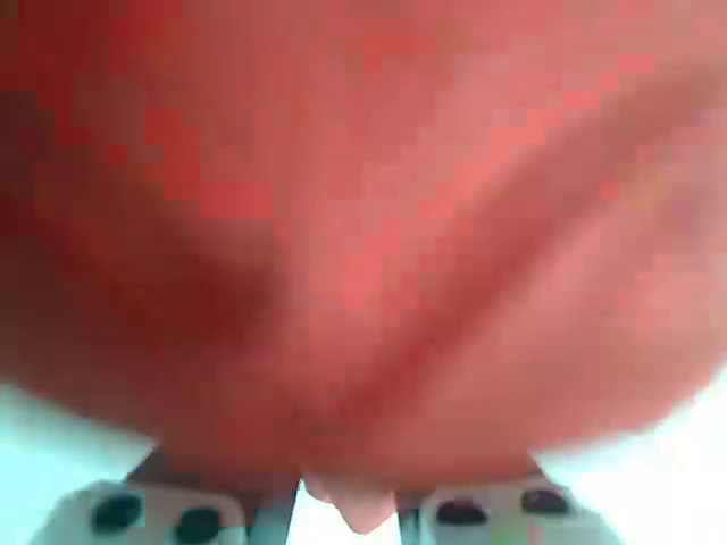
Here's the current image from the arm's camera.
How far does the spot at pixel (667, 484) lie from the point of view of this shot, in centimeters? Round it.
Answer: roughly 16 cm
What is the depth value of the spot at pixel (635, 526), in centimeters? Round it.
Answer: roughly 17 cm
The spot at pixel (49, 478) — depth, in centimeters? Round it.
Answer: roughly 17 cm
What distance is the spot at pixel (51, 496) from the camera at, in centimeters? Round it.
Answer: roughly 17 cm
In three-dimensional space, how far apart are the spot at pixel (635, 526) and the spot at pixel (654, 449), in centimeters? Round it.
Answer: roughly 3 cm
